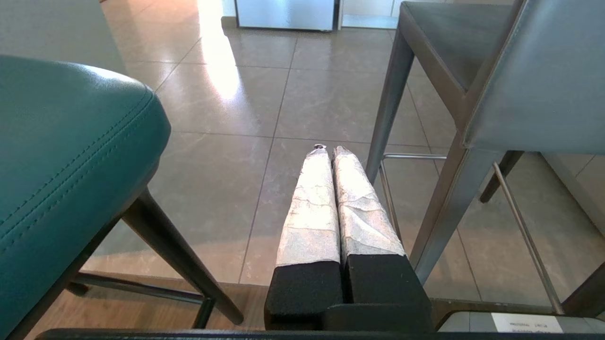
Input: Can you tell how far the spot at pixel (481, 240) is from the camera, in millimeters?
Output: 848 millimeters
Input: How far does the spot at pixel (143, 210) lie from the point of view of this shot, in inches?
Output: 13.2 inches
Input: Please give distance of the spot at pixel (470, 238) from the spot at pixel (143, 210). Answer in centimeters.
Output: 83.6 centimeters
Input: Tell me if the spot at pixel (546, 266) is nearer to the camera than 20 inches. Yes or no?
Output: No
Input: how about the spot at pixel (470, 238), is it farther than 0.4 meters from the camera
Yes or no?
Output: Yes
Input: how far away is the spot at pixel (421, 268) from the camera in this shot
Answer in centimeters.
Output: 55.6 centimeters
